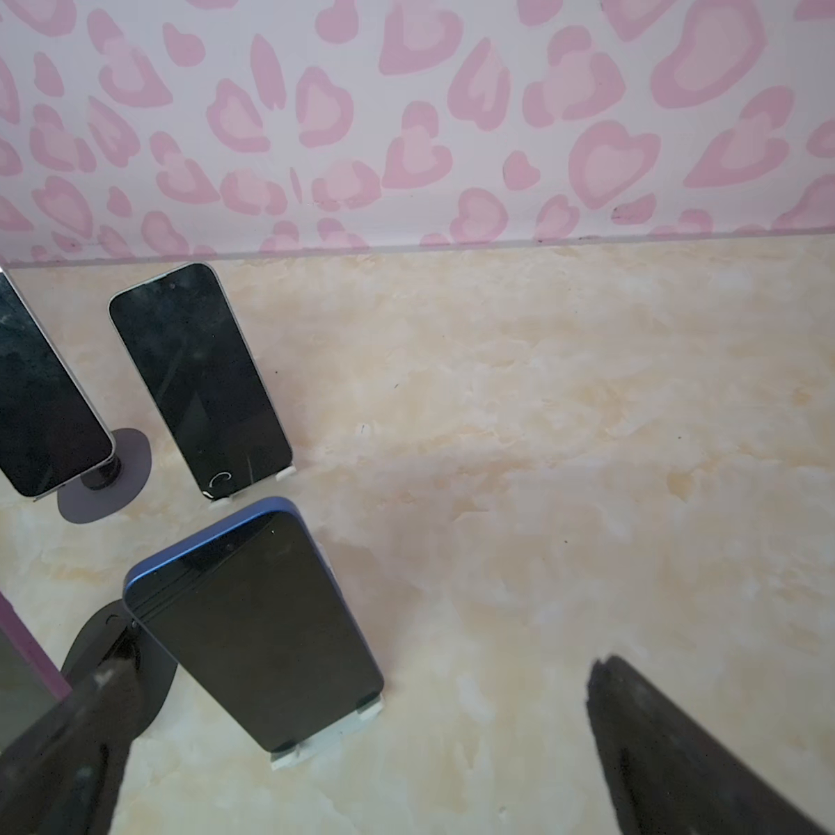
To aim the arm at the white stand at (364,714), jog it 3 mm to the right and 169 mm down.
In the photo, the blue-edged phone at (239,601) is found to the left of the gripper.
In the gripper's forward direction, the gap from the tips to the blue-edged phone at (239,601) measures 79 mm.
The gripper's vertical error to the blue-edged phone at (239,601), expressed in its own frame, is 61 mm down.
